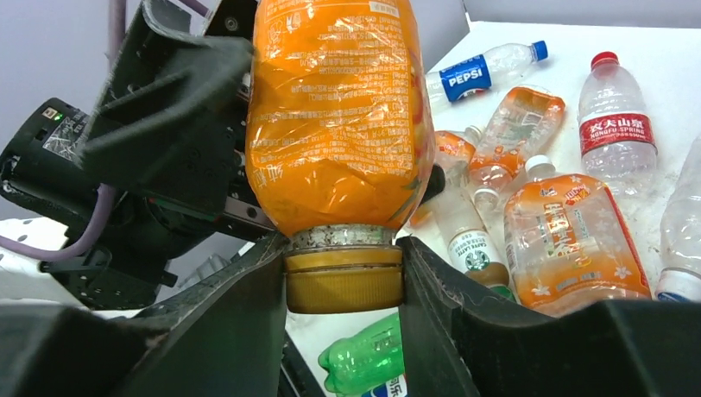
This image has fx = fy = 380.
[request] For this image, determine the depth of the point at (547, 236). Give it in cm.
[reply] 36.1 cm
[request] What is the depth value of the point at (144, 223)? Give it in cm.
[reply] 23.4 cm
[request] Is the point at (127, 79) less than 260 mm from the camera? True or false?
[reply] true
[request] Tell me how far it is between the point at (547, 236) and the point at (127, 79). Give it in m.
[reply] 0.361 m
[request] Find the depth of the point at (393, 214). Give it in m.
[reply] 0.117 m
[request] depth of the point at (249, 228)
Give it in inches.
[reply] 7.4 in
